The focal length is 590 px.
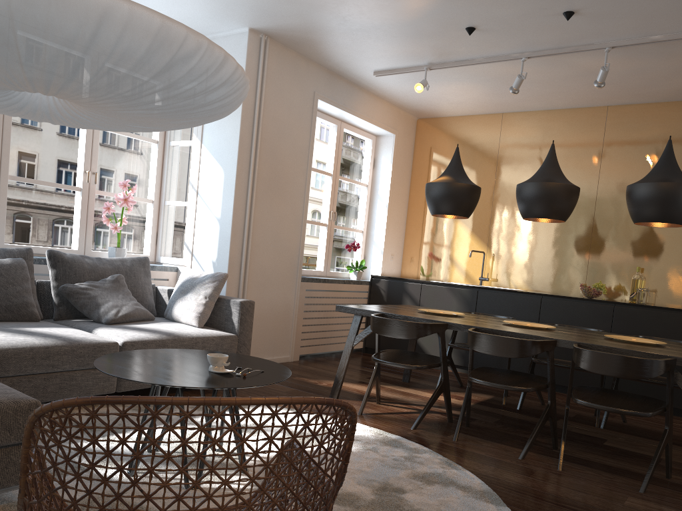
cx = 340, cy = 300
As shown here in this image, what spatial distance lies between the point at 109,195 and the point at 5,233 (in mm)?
49051

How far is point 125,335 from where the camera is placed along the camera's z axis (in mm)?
3604

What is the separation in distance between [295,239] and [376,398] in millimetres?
1920

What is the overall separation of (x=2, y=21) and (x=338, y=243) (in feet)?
169

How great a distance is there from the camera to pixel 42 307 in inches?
158

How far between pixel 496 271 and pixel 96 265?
4121 mm

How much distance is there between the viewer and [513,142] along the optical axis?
6.36m

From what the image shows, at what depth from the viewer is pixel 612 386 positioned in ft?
13.9

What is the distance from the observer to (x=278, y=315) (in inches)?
213

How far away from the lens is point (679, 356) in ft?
9.99

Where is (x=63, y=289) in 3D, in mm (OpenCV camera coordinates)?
(-1837, -66, 3901)

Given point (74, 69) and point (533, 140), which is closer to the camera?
point (74, 69)

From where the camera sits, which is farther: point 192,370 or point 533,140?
point 533,140

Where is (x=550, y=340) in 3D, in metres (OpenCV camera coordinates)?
(1.19, 0.23, 3.34)

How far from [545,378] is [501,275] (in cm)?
297

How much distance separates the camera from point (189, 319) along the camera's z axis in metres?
4.19

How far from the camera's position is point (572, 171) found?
601 centimetres

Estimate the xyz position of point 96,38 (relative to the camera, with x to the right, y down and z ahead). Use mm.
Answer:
(-674, -721, 1627)

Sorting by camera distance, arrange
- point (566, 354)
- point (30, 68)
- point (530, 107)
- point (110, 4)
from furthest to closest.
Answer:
1. point (530, 107)
2. point (566, 354)
3. point (30, 68)
4. point (110, 4)

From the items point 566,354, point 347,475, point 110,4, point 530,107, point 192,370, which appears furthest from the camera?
point 530,107

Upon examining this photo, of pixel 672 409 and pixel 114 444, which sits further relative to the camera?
pixel 672 409

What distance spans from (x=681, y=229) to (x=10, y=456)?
560 centimetres

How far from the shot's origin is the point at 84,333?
11.4 feet
